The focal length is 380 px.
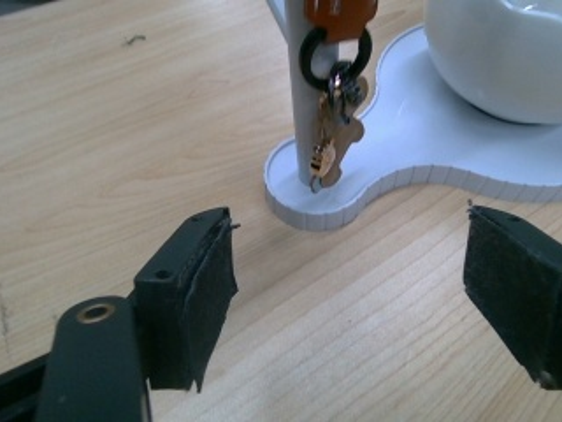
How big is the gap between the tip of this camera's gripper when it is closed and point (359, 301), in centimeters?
7.9

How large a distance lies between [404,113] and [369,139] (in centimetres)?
3.4

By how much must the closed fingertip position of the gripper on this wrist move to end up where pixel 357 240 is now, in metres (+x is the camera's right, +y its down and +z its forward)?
(0.022, 0.009, 0.086)

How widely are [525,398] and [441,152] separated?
0.13 metres

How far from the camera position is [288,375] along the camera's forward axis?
6.37 inches

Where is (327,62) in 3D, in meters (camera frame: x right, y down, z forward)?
(0.019, -0.059, 0.150)

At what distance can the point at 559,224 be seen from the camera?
19.6 cm

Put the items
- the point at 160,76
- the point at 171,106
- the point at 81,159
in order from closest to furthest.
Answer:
the point at 81,159, the point at 171,106, the point at 160,76

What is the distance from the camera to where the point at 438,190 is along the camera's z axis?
21.4cm

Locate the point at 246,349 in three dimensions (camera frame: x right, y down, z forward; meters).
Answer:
(-0.015, 0.061, 0.169)

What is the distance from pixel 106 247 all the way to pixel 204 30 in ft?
0.68

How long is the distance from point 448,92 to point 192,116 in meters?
0.17

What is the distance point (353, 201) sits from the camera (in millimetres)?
197

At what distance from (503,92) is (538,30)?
36 millimetres

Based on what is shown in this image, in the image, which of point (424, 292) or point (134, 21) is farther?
point (134, 21)

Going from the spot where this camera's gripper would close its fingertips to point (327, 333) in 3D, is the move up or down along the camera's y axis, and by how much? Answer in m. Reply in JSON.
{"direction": "down", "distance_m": 0.049}

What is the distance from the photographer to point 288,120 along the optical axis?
0.830ft

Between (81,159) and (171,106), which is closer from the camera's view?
(81,159)

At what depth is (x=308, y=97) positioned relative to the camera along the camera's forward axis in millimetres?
161

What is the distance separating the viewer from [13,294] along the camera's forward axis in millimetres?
191

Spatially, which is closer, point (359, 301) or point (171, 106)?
point (359, 301)

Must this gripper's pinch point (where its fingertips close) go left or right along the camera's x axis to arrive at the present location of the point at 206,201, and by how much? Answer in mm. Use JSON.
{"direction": "left", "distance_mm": 60}

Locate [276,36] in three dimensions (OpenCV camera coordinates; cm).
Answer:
(-0.3, -14.4, 31.3)

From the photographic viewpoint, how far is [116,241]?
20.5cm

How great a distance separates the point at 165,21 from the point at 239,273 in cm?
25.1

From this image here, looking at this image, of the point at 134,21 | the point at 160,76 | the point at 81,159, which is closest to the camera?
the point at 81,159

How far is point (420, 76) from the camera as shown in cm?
25.5
